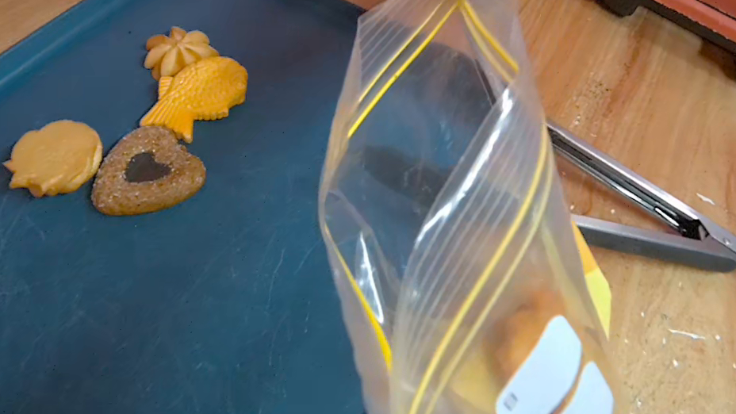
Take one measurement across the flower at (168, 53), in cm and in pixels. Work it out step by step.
Actual size ≈ 4.0 cm
Edge pixels: (144, 65), (207, 36)
Size in pixels = sqrt((207 - 144)^2 + (65 - 36)^2) = 69 px
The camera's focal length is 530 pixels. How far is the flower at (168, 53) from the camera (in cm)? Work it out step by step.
Distance from the camera = focal length * actual size / size in pixels = 530 * 4.0 / 69 = 30.7 cm
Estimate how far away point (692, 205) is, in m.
0.348
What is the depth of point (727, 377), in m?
0.275
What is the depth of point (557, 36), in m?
0.441
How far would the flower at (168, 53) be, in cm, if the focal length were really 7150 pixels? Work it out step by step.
Distance from the camera = focal length * actual size / size in pixels = 7150 * 4.0 / 69 = 414.5 cm
